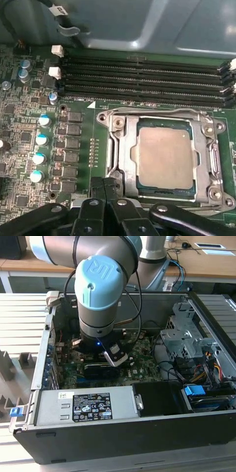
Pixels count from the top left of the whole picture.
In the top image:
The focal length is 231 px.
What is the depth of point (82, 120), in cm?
18.1
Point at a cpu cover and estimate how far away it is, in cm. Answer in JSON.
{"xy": [205, 161], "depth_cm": 16.7}
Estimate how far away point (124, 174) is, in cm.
16.3
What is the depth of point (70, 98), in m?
0.19
